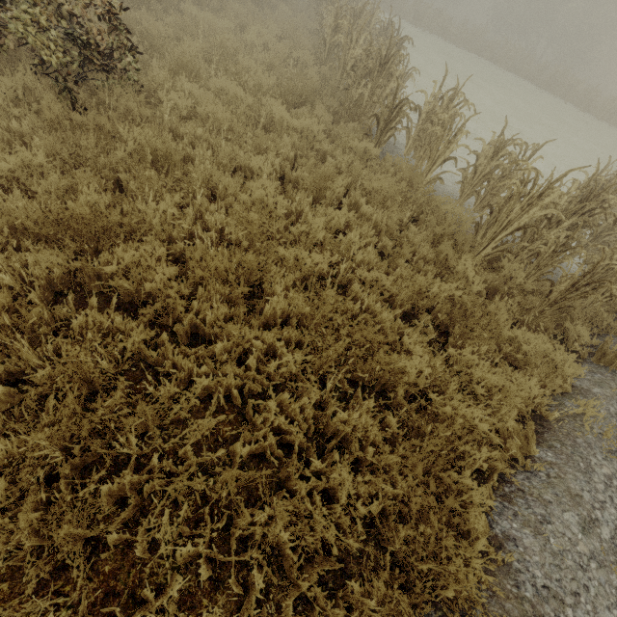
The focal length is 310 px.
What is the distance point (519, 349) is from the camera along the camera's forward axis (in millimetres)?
4352

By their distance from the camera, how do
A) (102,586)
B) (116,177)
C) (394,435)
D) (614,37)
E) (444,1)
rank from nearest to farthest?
(102,586) → (394,435) → (116,177) → (614,37) → (444,1)

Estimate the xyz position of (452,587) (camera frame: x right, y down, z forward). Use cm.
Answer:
(99, 193, 213)

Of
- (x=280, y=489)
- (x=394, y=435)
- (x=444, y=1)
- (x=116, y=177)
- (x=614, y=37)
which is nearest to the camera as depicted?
(x=280, y=489)

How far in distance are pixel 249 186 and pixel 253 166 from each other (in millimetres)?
863

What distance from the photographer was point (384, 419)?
334 cm

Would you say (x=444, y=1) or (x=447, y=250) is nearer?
(x=447, y=250)

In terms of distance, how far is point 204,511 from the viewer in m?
2.43

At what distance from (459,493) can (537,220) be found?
463 cm

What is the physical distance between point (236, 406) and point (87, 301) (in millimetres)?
1921

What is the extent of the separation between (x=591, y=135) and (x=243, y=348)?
103 feet

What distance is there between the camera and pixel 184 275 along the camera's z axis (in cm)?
366

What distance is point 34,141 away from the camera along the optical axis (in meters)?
3.89

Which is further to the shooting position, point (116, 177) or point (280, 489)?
point (116, 177)

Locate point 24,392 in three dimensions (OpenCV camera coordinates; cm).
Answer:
(-237, 70, 258)

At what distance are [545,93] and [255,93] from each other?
1309 inches

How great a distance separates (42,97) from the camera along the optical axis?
4.36m

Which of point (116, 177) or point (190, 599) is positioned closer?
point (190, 599)

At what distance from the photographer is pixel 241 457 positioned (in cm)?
275

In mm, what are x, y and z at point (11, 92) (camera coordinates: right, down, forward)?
(-3981, -2897, 4129)

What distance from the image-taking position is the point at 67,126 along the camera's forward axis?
4035 mm

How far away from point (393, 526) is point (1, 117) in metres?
6.42

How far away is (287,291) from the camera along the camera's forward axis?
3746 mm
